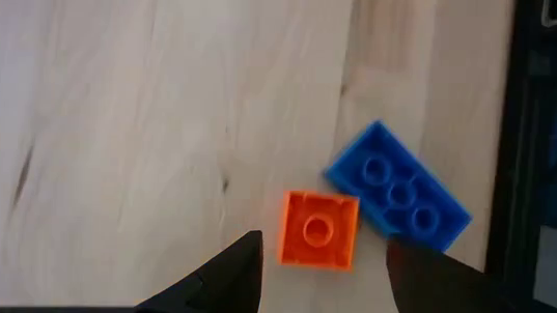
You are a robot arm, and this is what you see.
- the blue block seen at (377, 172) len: 6 centimetres.
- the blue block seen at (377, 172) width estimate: 3 centimetres.
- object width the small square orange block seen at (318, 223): 3 centimetres.
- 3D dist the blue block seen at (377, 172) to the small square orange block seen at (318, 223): 3 centimetres.
